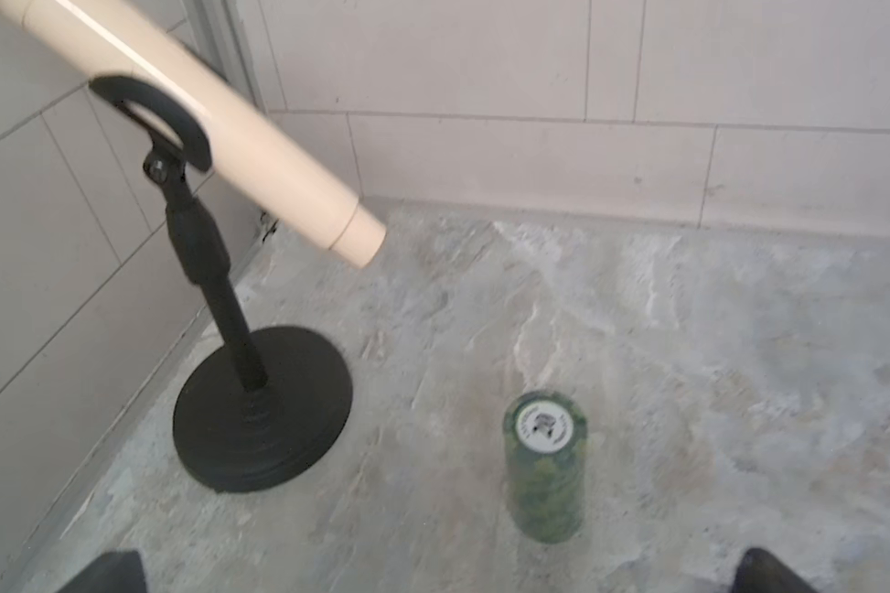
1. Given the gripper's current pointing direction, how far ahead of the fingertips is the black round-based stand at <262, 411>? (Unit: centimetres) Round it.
About 22 cm.
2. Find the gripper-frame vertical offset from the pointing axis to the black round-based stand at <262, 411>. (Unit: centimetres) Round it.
Down: 18 cm.
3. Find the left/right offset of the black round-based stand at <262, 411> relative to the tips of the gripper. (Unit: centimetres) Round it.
Left: 11 cm.
